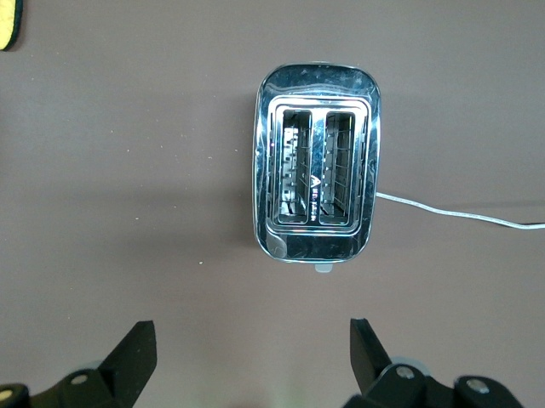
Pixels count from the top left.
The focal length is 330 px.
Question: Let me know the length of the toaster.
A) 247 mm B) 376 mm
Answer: A

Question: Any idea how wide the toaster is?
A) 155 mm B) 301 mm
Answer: A

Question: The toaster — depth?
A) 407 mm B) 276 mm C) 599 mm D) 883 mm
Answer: A

